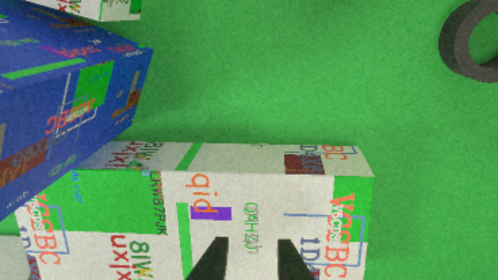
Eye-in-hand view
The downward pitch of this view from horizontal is 67 degrees.
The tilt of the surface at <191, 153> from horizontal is 90 degrees.
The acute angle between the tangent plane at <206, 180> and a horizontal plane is 1 degree.
